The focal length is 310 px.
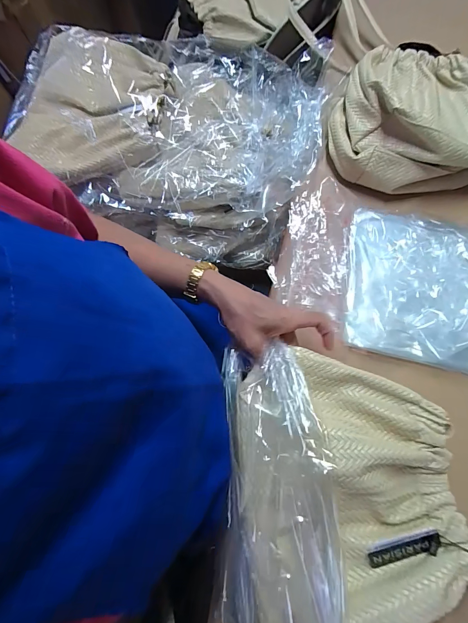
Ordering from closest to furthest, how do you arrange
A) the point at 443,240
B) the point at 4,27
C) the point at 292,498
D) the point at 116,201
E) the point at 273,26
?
the point at 292,498 < the point at 443,240 < the point at 116,201 < the point at 273,26 < the point at 4,27

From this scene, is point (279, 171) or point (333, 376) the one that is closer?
point (333, 376)

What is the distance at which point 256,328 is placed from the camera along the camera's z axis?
1.120 feet

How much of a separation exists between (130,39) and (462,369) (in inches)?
29.06

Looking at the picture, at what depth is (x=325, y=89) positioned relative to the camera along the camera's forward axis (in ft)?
1.513

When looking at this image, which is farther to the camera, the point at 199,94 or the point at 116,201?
the point at 199,94

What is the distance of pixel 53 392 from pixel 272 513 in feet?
0.859

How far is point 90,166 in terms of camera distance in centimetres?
50.1

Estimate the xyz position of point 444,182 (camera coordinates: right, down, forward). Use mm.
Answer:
(351, -216, 486)

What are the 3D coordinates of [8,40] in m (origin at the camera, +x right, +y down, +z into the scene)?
(-0.844, -1.025, 1.184)

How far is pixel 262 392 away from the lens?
1.123ft

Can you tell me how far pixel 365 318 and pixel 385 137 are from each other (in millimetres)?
278

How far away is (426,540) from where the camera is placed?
0.314 meters

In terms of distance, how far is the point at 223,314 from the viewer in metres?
0.340

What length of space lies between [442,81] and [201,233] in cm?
51.1

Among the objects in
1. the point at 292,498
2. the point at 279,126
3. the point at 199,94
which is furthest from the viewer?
the point at 279,126

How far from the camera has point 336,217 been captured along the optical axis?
481mm

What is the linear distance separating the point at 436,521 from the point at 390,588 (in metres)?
0.079

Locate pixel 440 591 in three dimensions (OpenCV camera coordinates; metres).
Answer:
(0.189, 0.254, 0.289)

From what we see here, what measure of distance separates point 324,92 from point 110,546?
1.938 feet

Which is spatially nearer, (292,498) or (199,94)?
(292,498)

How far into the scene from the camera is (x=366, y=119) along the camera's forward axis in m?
0.454

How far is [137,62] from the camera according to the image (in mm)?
560
